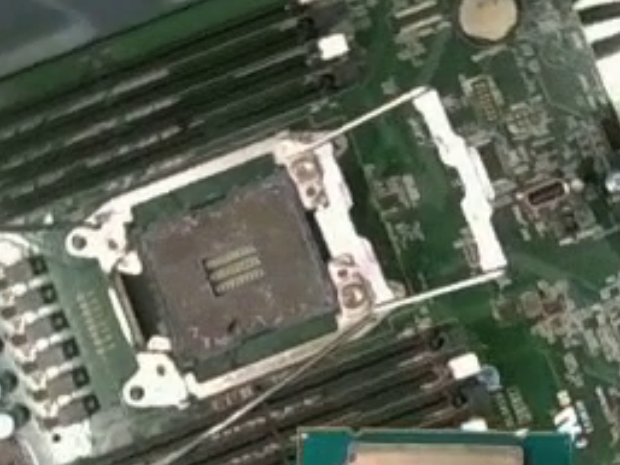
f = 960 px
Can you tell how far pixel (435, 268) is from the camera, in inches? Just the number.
13.1
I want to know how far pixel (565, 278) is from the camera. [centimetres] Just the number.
33.0
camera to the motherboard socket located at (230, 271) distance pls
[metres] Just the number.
0.335
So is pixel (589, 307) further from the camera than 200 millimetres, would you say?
Yes
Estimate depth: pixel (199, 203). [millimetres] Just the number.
335
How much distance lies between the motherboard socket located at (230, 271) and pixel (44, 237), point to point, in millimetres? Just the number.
66
